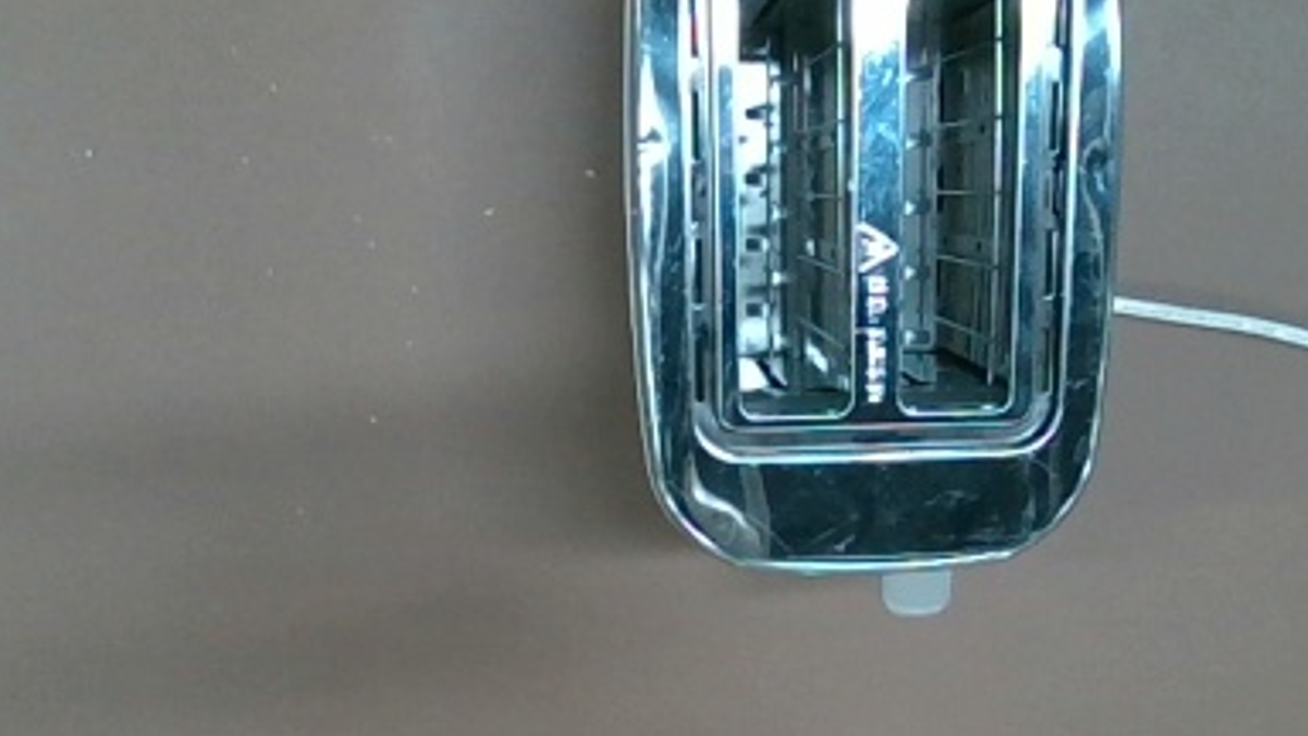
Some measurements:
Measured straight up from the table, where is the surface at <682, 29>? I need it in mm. about 178 mm
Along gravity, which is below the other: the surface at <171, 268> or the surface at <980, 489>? the surface at <171, 268>
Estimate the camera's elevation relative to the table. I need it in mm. about 605 mm
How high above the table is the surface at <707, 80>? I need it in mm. about 176 mm
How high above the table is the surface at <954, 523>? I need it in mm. about 180 mm
